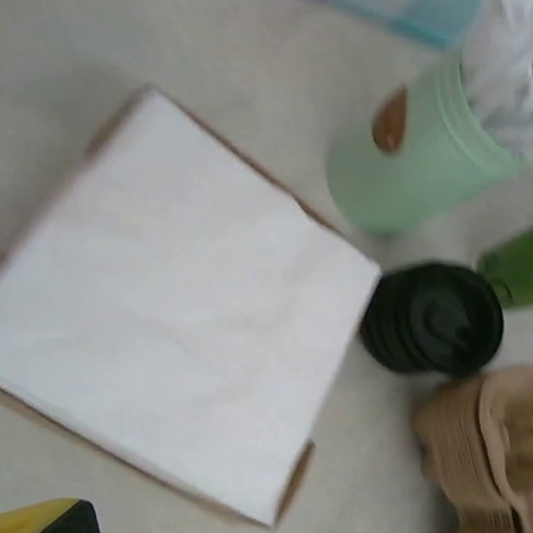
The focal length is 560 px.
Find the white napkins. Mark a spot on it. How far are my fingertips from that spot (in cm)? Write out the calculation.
Where the fingertips would meet: at (320, 527), depth ≈ 9.3 cm
White napkins: at (161, 301), depth ≈ 32.0 cm
Forward = object depth - fingertip depth = 32.0 - 9.3 = 22.7 cm
Right of the fingertips ≈ -8.9 cm
Down from the fingertips ≈ -4.4 cm
Total distance = √(forward² + right² + down²) = √(22.7² + (-8.9)² + (-4.4)²) = 24.8 cm
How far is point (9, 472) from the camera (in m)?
0.311
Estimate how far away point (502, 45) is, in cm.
33.5
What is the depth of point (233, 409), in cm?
33.1
